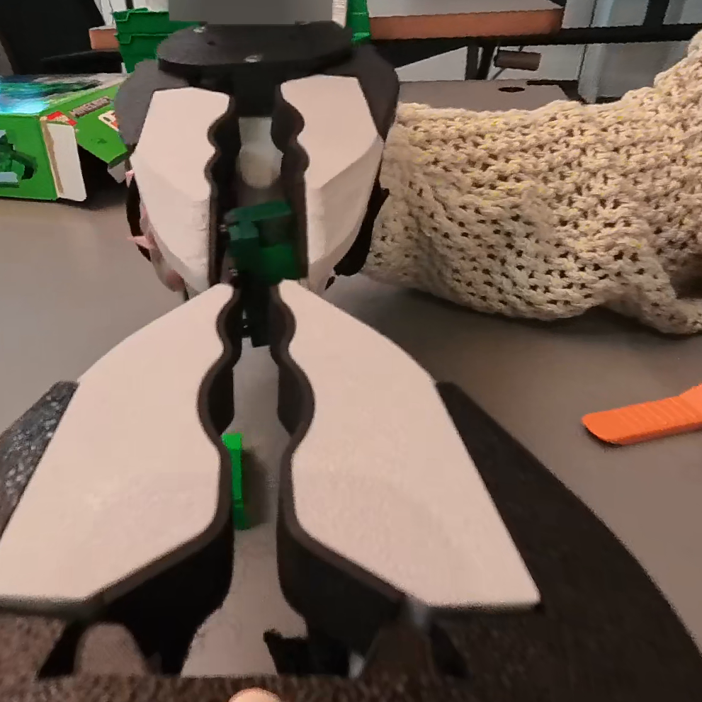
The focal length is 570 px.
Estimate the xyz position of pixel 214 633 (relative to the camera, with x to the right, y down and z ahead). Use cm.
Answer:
(-4.4, 8.7, 17.4)

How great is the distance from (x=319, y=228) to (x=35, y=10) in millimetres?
1593

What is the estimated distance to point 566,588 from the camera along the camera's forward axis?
0.235 ft

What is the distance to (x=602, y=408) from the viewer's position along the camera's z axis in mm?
274

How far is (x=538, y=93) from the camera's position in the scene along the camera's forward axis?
81.5 centimetres

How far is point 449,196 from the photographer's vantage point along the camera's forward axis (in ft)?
0.97

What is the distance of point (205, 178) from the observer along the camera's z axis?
14.3cm

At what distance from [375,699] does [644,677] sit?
0.094 feet

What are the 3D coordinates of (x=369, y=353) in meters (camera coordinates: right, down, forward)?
(0.002, 0.000, 0.105)

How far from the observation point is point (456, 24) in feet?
2.82

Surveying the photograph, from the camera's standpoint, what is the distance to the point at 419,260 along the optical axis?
12.68 inches

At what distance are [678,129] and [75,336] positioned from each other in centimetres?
32.0

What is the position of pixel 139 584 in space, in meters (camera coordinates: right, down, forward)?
(-0.025, 0.027, 0.063)

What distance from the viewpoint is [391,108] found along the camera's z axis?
0.18 metres

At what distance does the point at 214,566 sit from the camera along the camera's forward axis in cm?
7.2
